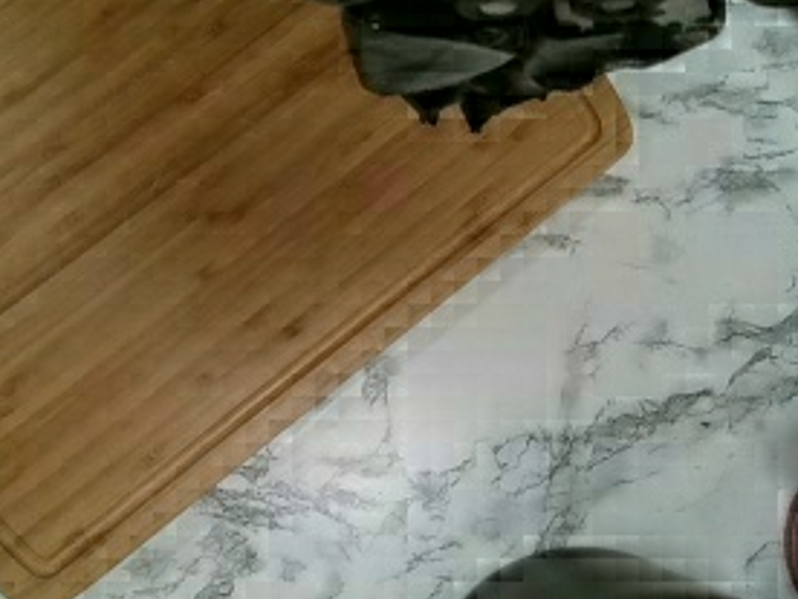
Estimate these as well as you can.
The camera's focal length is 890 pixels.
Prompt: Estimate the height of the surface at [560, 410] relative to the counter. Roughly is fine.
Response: 0.00 metres

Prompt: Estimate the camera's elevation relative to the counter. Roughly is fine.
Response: 0.46 metres

